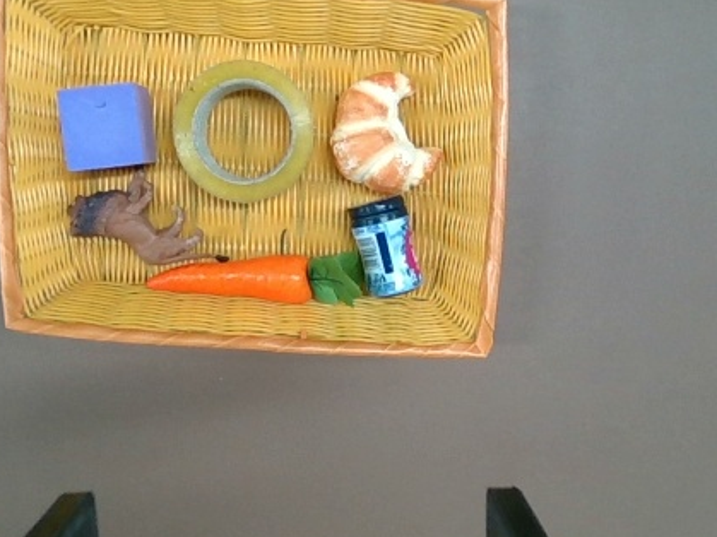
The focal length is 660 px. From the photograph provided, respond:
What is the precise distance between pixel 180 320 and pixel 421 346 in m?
0.198

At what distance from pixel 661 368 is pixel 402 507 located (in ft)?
0.881

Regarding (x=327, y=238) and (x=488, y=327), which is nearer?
(x=488, y=327)

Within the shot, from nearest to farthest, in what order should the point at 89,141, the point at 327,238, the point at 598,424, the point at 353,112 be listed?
the point at 89,141 < the point at 353,112 < the point at 327,238 < the point at 598,424

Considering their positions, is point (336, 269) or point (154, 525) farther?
point (154, 525)

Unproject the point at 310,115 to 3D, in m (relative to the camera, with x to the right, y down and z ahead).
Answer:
(-0.038, -0.122, 0.525)

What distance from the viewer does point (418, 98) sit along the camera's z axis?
0.564 metres

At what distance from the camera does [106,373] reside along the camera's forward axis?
587mm

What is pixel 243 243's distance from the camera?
0.576 meters

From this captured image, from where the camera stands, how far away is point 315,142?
0.567m

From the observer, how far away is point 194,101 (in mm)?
511

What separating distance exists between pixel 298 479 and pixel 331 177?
0.910ft

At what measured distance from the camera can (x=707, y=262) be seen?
0.600 meters

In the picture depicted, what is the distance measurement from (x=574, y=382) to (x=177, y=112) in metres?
0.418

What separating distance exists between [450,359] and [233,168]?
25.7 cm

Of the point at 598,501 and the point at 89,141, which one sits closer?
the point at 89,141

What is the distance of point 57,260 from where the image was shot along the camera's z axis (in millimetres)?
548

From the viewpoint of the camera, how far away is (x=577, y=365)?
60.7 cm

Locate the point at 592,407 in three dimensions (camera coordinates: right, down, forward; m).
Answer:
(0.214, 0.128, 0.613)

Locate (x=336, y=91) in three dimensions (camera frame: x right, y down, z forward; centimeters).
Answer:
(-1.9, -15.1, 56.2)

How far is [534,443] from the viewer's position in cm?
61.5

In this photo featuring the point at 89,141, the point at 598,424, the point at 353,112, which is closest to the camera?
the point at 89,141

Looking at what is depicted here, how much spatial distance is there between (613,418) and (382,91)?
0.363 m
